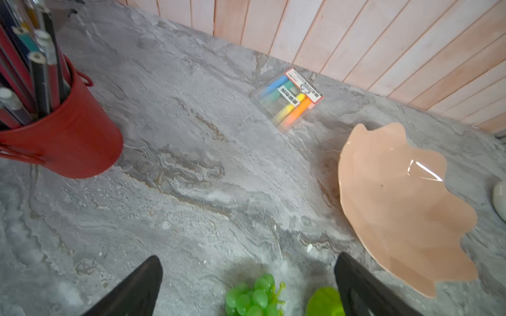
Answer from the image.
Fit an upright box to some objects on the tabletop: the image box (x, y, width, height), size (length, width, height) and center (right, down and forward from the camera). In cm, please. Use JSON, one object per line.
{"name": "colored marker pack", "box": [250, 68, 73, 63], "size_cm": [13.1, 9.2, 2.0], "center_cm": [7.0, -11.2, 36.9]}

